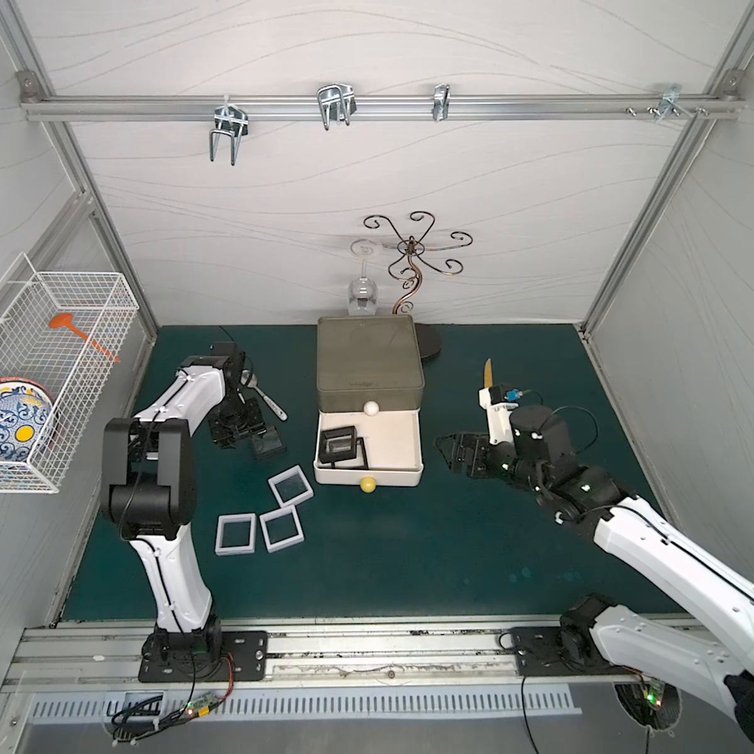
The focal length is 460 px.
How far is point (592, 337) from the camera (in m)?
1.274
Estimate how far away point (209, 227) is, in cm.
103.7
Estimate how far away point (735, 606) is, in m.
0.438
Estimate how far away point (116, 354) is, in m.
0.753
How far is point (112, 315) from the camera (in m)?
0.744
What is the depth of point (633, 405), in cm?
110.6
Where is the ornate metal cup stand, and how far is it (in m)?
(412, 249), 0.946 m
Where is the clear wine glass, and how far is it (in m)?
(362, 296), 0.989 m
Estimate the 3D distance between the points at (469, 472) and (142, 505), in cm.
45.0
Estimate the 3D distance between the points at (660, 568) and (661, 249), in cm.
77.9
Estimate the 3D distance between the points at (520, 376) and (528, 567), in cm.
46.6
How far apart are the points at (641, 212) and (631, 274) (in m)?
0.155
